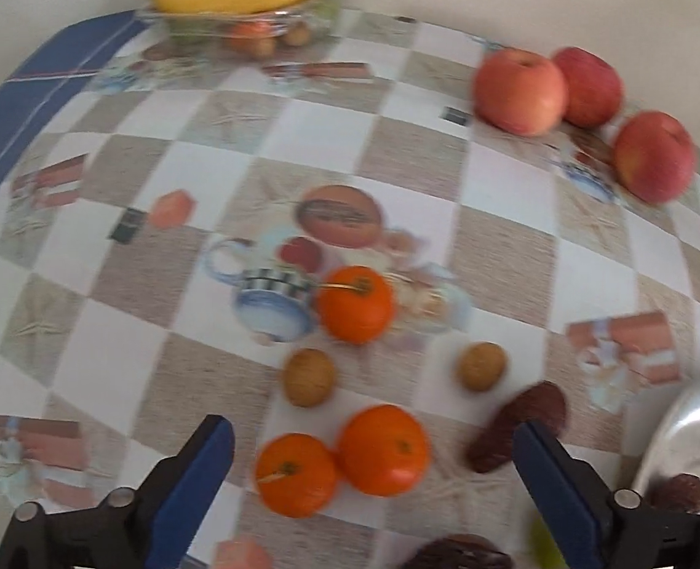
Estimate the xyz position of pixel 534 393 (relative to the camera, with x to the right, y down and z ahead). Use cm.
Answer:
(8.3, 4.8, 15.0)

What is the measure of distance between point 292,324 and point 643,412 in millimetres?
217

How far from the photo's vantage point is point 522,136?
25.3 centimetres

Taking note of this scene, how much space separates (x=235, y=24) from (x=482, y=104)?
0.204 m

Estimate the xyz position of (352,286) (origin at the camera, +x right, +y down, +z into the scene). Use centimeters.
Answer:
(0.1, 0.1, 16.5)

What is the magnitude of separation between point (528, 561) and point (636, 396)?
11.9cm

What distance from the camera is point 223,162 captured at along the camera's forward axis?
0.229 metres

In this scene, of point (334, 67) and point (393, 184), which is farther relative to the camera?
point (334, 67)

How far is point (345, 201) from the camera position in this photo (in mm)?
219

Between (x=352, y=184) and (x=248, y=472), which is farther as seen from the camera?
(x=352, y=184)

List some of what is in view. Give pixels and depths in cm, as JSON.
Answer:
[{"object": "checked tablecloth", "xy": [499, 243], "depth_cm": 21.0}]

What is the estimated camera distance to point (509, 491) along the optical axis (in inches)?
6.14

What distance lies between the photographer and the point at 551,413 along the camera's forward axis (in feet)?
0.472

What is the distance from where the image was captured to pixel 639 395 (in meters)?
0.175

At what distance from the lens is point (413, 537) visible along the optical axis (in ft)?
0.478

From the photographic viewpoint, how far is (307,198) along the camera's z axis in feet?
0.718

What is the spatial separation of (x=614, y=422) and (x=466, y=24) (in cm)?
38.9

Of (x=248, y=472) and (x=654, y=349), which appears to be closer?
(x=248, y=472)
